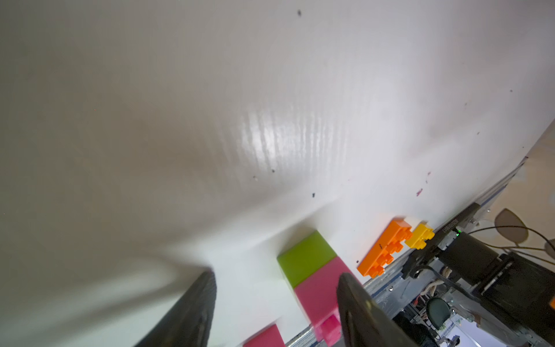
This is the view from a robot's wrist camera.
How big is the lime square brick at (311, 253) along its longest side?
about 0.030m
How much is the distance from the lime square brick at (311, 253) to the pink brick at (315, 292)?
about 0.019m
What depth does the camera see the lime square brick at (311, 253) at?
about 0.115m
